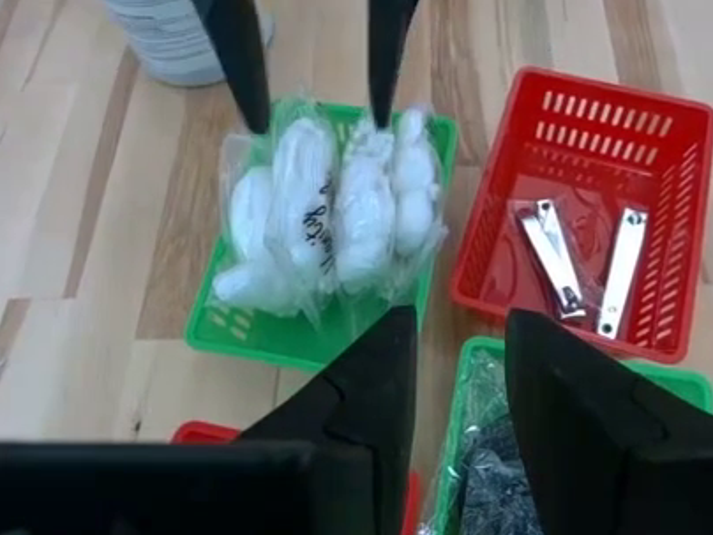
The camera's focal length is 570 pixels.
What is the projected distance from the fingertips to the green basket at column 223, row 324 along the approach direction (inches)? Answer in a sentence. The gripper's remaining advance to be level with the green basket at column 223, row 324 is 6.6 in.
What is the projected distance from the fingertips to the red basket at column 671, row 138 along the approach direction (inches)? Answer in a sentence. The gripper's remaining advance to be level with the red basket at column 671, row 138 is 9.5 in.
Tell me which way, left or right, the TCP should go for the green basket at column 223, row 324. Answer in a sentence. The lateral correction needed for the green basket at column 223, row 324 is to the left.
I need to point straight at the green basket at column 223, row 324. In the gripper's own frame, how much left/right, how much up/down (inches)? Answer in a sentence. Move the gripper 4.2 in to the left and 3.8 in down.
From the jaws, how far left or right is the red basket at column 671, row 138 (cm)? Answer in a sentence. Measured sideways from the fingers, the position of the red basket at column 671, row 138 is 14.6 cm to the right.
